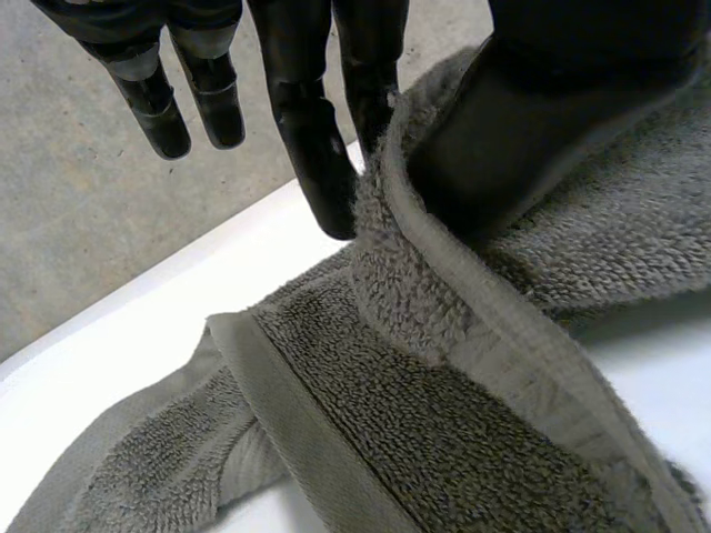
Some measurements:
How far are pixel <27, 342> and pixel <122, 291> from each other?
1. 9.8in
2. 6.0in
2.
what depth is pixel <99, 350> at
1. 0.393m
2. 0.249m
1.
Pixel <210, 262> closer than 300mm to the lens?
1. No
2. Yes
1.
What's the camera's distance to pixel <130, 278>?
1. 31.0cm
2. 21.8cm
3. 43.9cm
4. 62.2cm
4.
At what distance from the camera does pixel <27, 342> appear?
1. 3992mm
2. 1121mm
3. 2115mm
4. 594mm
4.
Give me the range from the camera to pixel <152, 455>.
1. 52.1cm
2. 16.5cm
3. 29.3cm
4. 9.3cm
2.
